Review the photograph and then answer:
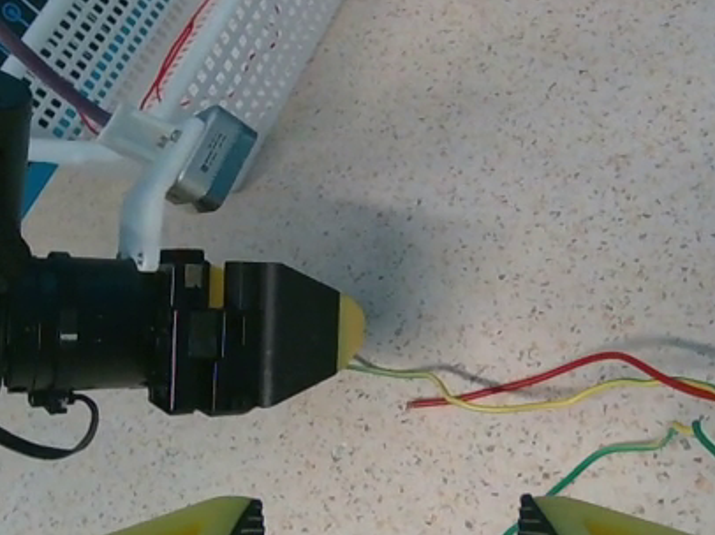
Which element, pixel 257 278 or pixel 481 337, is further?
pixel 481 337

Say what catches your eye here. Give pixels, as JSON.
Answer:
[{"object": "green-yellow cable", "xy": [617, 447]}]

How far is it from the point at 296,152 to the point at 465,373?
8.95 inches

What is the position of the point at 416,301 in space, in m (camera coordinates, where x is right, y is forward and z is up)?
(0.032, 0.376, -0.019)

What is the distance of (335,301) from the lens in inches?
11.66

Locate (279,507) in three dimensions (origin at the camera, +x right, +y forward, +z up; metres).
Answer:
(-0.041, 0.358, -0.125)

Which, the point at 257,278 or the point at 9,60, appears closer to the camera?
the point at 257,278

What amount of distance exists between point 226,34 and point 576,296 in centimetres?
26.4

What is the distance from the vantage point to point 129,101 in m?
0.638

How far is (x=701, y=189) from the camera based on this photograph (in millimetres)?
322

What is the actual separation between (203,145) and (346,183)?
16.4cm

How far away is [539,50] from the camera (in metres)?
0.421

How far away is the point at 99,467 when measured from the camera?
442 millimetres

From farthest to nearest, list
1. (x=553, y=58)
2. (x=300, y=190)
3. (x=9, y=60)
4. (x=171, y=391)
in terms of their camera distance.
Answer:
(x=9, y=60), (x=300, y=190), (x=553, y=58), (x=171, y=391)

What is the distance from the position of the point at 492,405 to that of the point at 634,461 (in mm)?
69

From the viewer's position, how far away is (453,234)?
0.385 m

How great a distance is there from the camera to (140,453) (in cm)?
43.0

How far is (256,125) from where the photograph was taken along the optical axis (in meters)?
0.494
